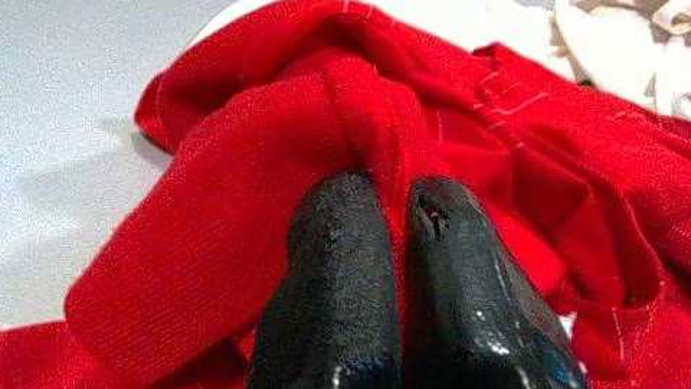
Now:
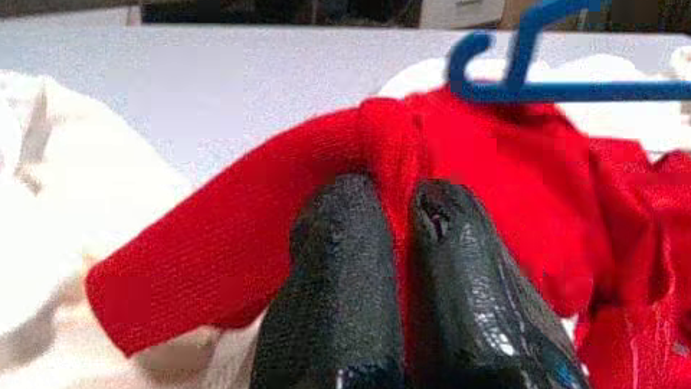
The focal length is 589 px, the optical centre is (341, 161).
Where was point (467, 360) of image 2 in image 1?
on the gripper
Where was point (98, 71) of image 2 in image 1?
out of view
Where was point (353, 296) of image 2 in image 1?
on the gripper
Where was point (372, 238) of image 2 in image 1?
on the gripper
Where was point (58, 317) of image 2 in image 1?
out of view
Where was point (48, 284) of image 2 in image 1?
out of view
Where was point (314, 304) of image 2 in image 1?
on the gripper
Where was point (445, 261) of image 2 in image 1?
on the gripper
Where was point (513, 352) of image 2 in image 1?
on the gripper
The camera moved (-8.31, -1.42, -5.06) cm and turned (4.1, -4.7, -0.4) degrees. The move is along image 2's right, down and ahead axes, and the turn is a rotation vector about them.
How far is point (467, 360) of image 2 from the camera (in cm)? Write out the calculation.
Same point in image 1: it moves with the camera, so can't triangulate
Depth ≈ 6.0 cm
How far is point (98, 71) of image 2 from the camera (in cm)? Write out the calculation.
Same point in image 1: out of view, so can't triangulate
Depth ≈ 50.0 cm
